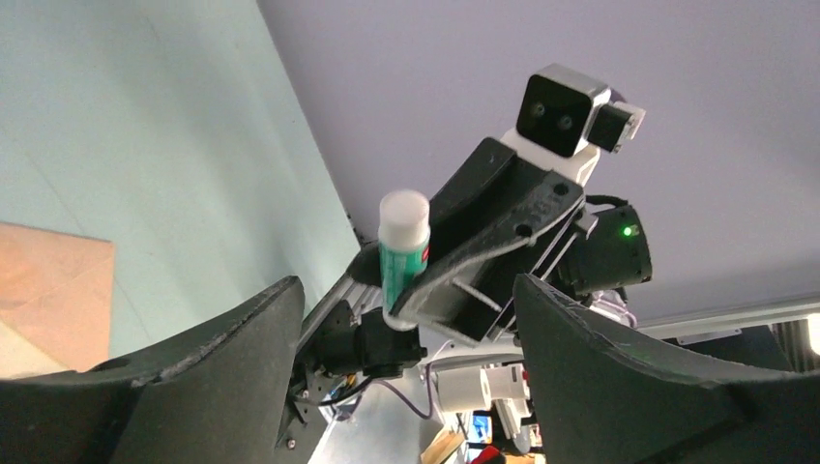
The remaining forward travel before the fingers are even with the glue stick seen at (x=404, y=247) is 1 cm.
